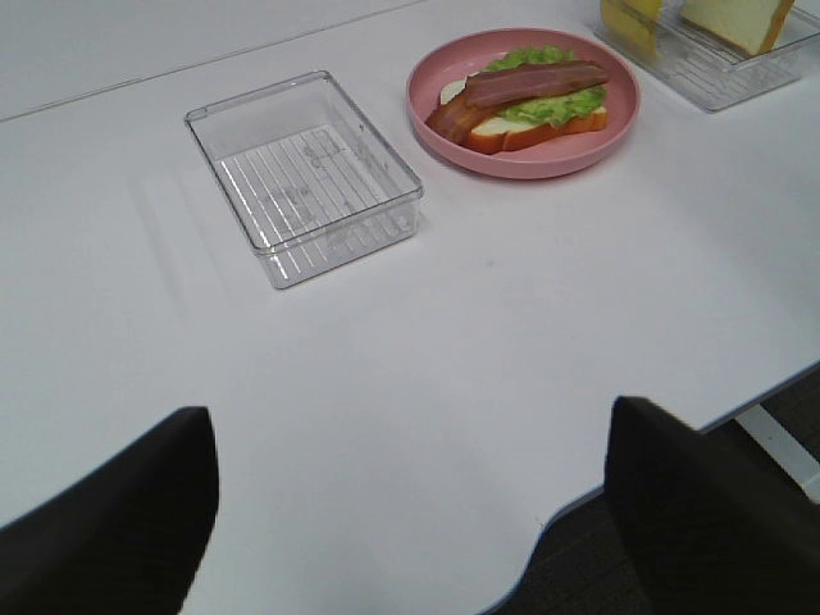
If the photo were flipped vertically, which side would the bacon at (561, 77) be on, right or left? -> right
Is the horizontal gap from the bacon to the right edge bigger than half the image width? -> no
